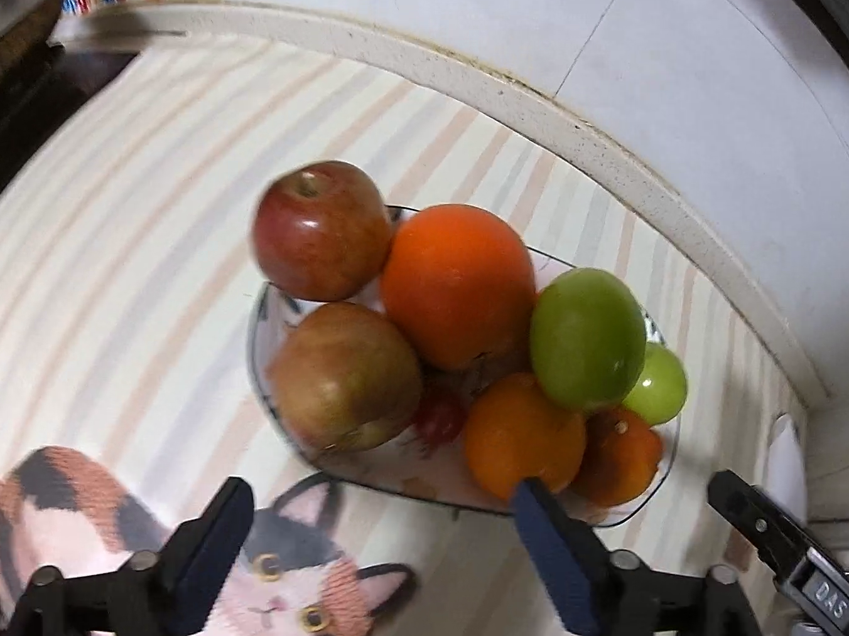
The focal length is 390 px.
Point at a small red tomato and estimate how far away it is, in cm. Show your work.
Location: (440, 418)
Edges: (427, 452), (450, 388)
Apparent size = sqrt((450 - 427)^2 + (452 - 388)^2) = 68 px
Physical size: about 3.6 cm
Depth = focal length * physical size / apparent size = 390 * 3.6 / 68 = 20.6 cm
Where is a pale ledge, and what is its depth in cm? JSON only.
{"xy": [599, 138], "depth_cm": 24.3}
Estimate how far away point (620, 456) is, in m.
0.163
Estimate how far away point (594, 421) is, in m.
0.178
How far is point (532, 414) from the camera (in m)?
0.160
